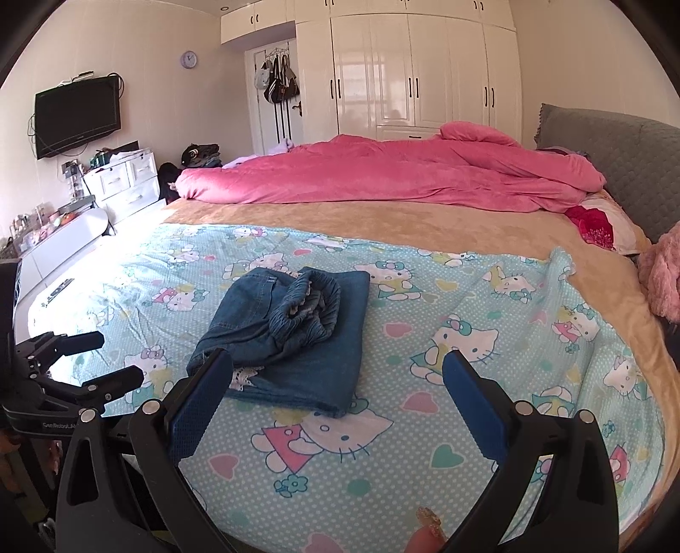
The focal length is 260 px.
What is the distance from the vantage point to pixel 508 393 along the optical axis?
0.712 ft

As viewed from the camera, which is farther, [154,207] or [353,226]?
[154,207]

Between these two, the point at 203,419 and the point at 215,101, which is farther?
the point at 215,101

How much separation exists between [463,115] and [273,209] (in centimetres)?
240.9

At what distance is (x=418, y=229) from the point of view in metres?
0.592

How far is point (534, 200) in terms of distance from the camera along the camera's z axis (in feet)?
2.393

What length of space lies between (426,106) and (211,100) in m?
2.339

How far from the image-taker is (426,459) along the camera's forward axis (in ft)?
0.575

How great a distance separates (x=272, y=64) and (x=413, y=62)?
5.841ft

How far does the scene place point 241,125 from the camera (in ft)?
9.360

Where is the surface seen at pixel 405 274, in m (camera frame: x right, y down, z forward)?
(0.115, -0.010, 0.432)

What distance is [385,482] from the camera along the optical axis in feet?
0.536

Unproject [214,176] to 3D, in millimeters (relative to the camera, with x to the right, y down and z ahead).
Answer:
(-469, -395, 862)

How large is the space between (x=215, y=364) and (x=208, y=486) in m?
0.185

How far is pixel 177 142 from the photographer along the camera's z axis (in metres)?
1.926

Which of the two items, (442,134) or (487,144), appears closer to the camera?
(487,144)

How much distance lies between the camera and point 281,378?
244 mm

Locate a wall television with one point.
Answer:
(77, 115)
